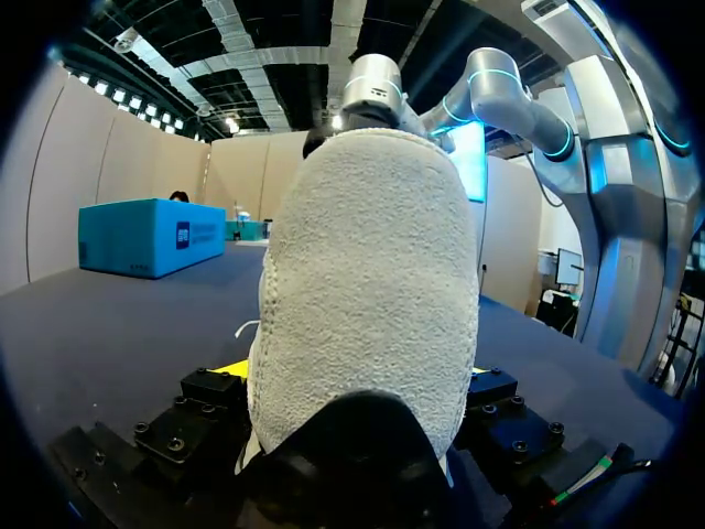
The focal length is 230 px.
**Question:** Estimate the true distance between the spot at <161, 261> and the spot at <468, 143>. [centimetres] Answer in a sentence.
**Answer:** distance from the spot at <161, 261> to the spot at <468, 143> is roughly 185 cm

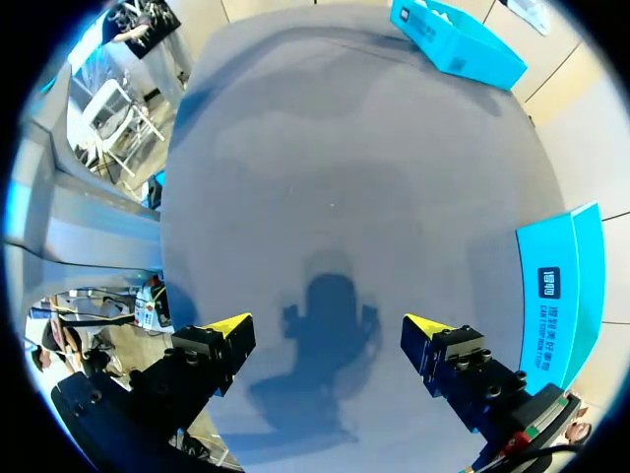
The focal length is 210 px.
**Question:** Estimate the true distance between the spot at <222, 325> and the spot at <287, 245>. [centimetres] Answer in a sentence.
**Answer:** distance from the spot at <222, 325> to the spot at <287, 245> is roughly 20 cm

